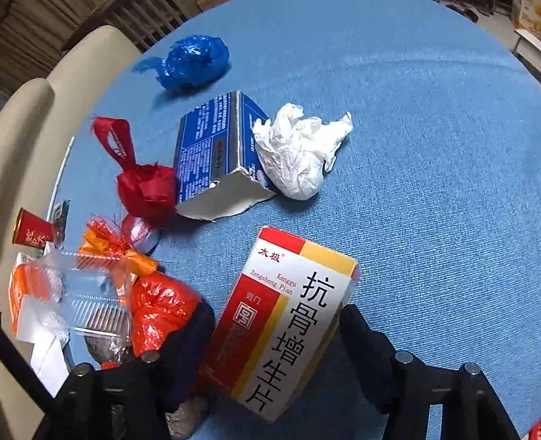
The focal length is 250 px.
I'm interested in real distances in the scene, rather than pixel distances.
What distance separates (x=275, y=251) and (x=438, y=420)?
0.459ft

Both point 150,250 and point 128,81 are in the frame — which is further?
point 128,81

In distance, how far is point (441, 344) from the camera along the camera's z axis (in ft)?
0.337

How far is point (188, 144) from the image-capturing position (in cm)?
17.3

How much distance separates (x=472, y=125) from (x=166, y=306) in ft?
0.820

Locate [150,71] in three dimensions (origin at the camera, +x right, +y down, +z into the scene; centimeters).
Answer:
(-23.2, -29.5, 38.4)

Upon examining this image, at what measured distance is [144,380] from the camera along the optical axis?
59mm

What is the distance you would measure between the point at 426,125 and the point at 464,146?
3.3 cm

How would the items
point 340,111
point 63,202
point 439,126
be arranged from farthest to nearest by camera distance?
point 63,202, point 340,111, point 439,126

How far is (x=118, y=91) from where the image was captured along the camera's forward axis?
1.403ft

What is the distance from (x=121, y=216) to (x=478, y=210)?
323 mm

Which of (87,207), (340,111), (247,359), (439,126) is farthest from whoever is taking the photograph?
(87,207)

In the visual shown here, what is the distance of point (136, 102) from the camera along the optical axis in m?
0.347

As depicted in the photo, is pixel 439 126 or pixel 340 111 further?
pixel 340 111

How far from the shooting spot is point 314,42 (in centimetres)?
22.8

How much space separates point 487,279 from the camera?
0.103 meters

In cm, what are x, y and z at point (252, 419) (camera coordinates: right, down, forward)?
(-1.2, 12.9, 12.5)

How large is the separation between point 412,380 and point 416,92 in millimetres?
203

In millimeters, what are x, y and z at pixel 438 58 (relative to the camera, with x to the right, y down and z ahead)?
(160, -162, 164)

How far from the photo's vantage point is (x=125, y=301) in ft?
0.551

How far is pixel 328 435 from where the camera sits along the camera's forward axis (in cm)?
10.5

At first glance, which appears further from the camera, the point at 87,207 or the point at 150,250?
the point at 87,207

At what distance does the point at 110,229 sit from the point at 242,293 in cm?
12.7
